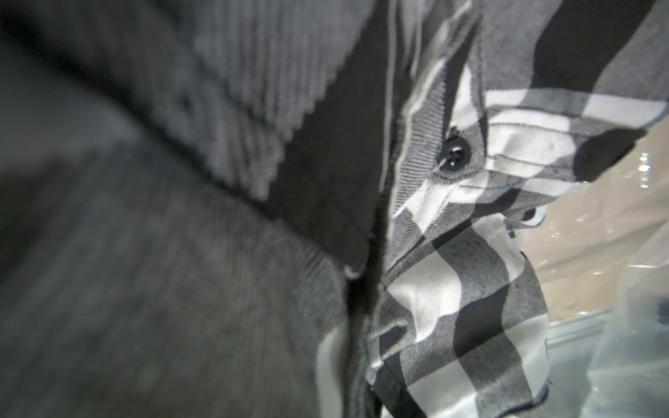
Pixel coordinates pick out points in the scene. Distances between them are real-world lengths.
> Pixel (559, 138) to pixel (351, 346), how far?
Taking depth into account, pixel (559, 138) and pixel (351, 346) are 112mm apart.
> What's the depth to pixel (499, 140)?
From the lens, pixel (499, 140) is about 96mm away.
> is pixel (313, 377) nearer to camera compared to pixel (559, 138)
Yes
